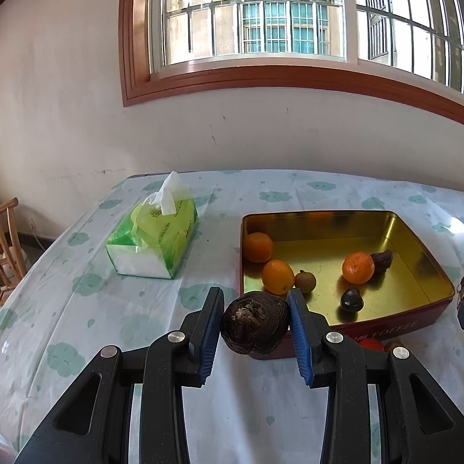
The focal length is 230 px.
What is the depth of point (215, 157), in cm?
70.0
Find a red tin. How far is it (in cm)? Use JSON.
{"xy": [394, 326], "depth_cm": 17.7}
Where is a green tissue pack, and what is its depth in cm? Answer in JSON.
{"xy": [153, 243], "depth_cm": 25.5}
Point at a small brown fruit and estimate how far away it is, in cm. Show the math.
Location: (305, 280)
Edges: (296, 274), (314, 289)
Size in the image = √((314 − 296)² + (289 − 274)²) = 23 px
Actual size ≈ 2.6 cm
Depth = focal length × actual size ÷ size in the image = 230 × 2.6 ÷ 23 = 26.0 cm
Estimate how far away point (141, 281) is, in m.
0.272
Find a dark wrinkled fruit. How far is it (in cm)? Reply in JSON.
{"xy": [255, 328], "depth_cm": 9.8}
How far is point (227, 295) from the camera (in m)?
0.255
